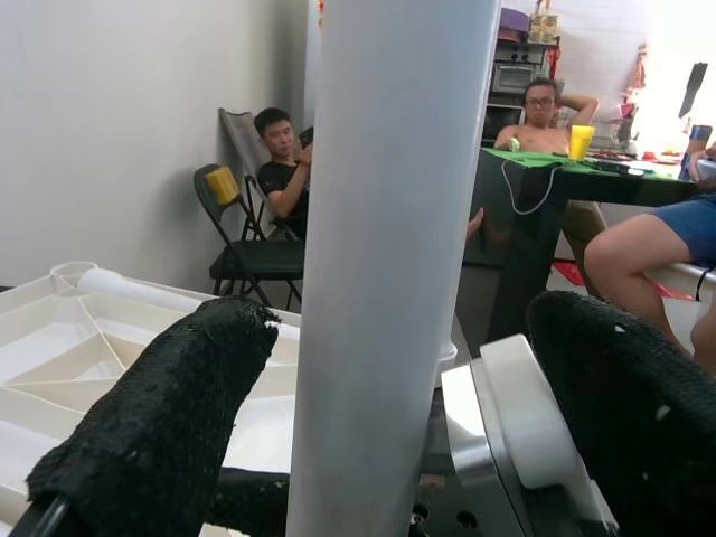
Operator: Of pixel (352, 145) and pixel (689, 213), which lies nearer to the camera?
Robot: Pixel (352, 145)
Operator: Depth of pixel (340, 104) from the viewer?
Robot: Approx. 0.078 metres
Operator: Ranking pixel (508, 347) and pixel (431, 109) by distance from the camera, which comes out farther?
Robot: Pixel (508, 347)
